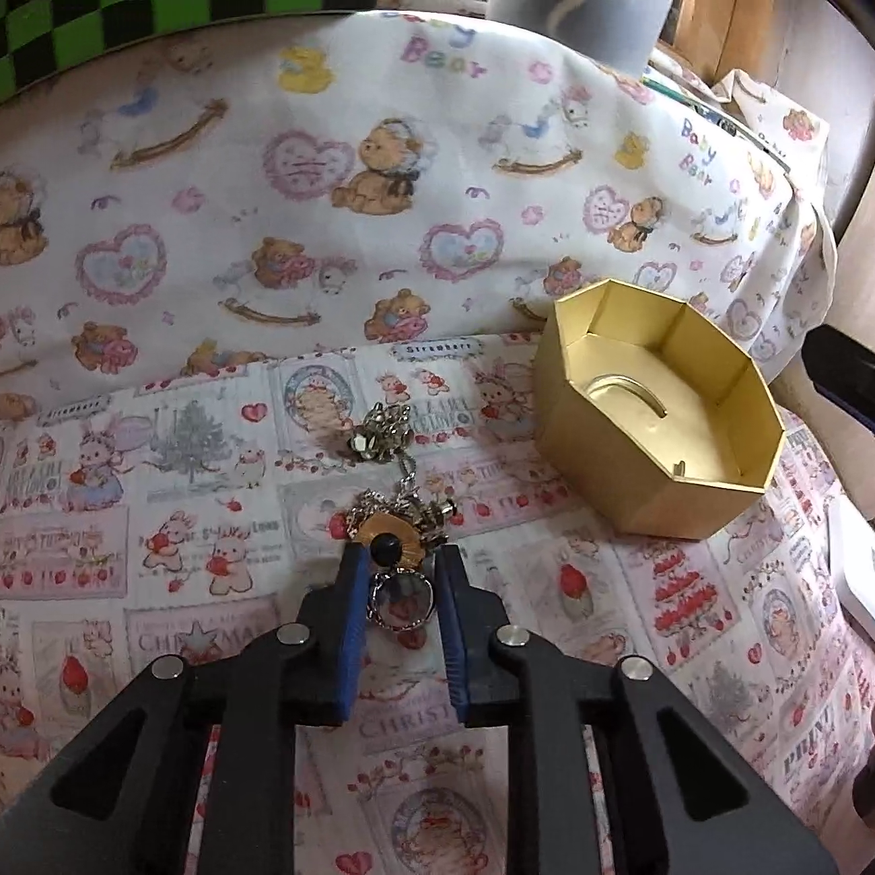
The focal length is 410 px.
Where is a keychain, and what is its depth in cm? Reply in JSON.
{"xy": [404, 527], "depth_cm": 13.2}
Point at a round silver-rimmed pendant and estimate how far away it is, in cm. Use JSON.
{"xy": [404, 596], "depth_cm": 12.6}
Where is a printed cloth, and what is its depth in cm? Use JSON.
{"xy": [149, 497], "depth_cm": 13.3}
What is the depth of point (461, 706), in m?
0.07
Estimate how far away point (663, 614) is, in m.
0.13
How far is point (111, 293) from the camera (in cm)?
12.0
